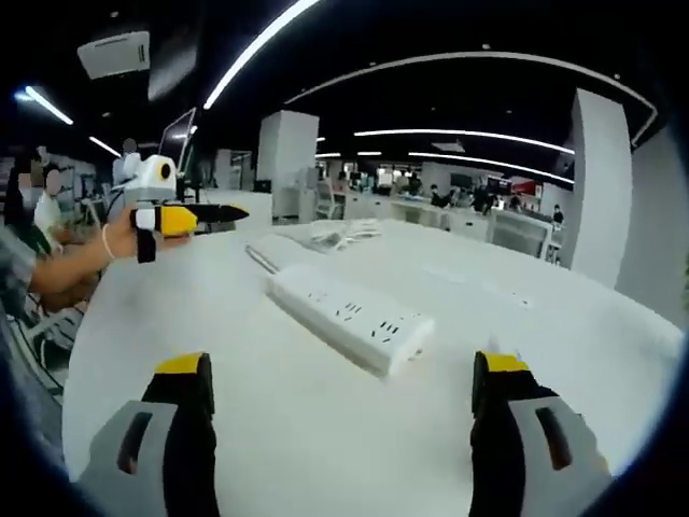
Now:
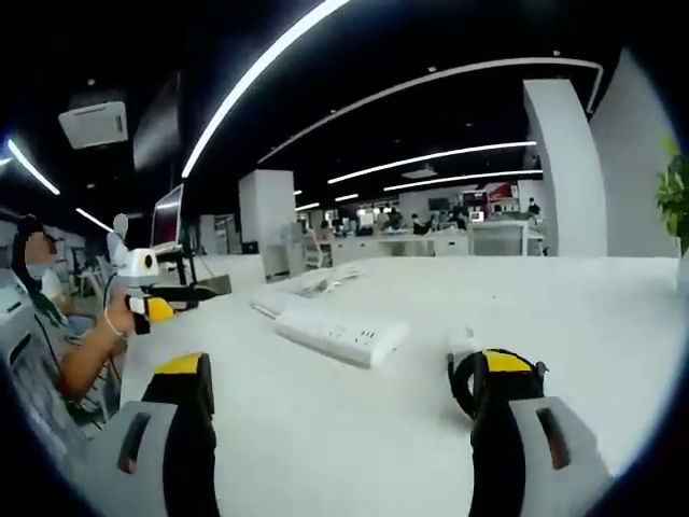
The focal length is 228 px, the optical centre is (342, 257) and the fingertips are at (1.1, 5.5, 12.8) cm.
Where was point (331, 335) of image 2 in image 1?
[338, 316]
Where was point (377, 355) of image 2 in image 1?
[397, 361]
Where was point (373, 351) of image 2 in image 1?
[394, 355]
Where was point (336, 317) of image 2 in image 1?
[347, 287]
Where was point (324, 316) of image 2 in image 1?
[333, 282]
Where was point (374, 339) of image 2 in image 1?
[396, 338]
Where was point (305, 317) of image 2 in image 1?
[309, 279]
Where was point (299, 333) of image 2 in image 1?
[300, 302]
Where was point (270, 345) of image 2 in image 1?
[265, 310]
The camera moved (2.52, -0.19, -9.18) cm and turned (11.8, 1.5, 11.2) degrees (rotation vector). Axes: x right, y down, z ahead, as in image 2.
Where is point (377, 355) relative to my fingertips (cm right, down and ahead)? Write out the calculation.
In image 1: (397, 361)
Lens distortion: small
Without the rotation = (397, 361) rotated by (-11.8, -1.5, -11.2) degrees = (423, 409)
Shift in y = 409 - 355 = 54 px
Pixels from centre = 409 - 257 = 152 px
Depth = (focal length * move down - pixels from centre * move ahead) / shift = (228 * (-0.19) - 152 * (-9.18)) / 54 = (-43.32 - (-1395.36)) / 54 = 1352.04 / 54 = 25.0 cm
Right of the camera ~ 4.1 cm
Down from the camera ~ 11.7 cm
Offset = (right, down, depth) - fingertips = (4.1, 11.7, 25.0) - (1.1, 5.5, 12.8) = (3.0, 6.2, 12.2) cm
Between the fingers? no
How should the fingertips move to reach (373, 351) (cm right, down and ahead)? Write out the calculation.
In image 1: (394, 355)
Lens distortion: small
Without the rotation = (394, 355) rotated by (-11.8, -1.5, -11.2) degrees = (418, 402)
Shift in y = 402 - 351 = 51 px
Pixels from centre = 402 - 257 = 145 px
Depth = (focal length * move down - pixels from centre * move ahead) / shift = (228 * (-0.19) - 145 * (-9.18)) / 51 = (-43.32 - (-1331.1)) / 51 = 1287.78 / 51 = 25.3 cm
Right of the camera ~ 3.6 cm
Down from the camera ~ 11.2 cm
Offset = (right, down, depth) - fingertips = (3.6, 11.2, 25.3) - (1.1, 5.5, 12.8) = (2.5, 5.7, 12.5) cm
Between the fingers? no
